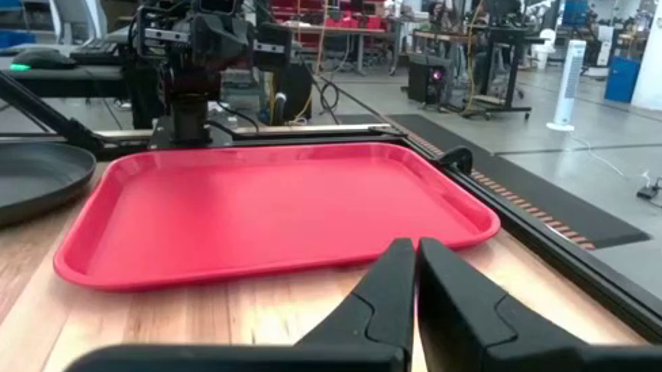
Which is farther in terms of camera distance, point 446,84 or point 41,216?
point 446,84

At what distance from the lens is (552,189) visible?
2689mm

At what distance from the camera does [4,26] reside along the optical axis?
4.418m

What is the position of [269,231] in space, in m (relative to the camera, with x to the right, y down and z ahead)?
(-0.066, 0.050, 0.491)

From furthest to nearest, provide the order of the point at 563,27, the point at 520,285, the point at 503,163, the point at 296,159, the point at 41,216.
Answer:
the point at 563,27, the point at 503,163, the point at 296,159, the point at 41,216, the point at 520,285

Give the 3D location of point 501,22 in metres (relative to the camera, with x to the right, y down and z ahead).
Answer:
(1.679, -1.612, 4.157)

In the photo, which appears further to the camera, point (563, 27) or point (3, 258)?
point (563, 27)

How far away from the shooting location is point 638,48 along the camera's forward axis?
4744mm

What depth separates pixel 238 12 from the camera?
56.1cm

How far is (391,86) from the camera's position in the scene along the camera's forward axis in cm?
505.5

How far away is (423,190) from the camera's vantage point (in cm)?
60.6

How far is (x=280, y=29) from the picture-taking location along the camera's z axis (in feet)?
1.954

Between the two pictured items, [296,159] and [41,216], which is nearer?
[41,216]

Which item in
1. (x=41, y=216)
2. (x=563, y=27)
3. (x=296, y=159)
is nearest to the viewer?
(x=41, y=216)

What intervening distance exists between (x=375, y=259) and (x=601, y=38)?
5.945 metres

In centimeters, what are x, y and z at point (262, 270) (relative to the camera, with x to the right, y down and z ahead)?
(-6.0, 7.6, 40.0)

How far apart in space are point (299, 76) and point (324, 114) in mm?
445

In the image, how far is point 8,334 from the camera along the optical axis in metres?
0.341

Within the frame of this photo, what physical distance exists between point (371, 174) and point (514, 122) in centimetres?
383.1

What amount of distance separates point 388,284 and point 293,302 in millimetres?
313

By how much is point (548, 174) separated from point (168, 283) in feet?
9.981

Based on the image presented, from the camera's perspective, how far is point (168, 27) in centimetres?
53.4

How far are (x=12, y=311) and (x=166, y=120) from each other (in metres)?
0.486
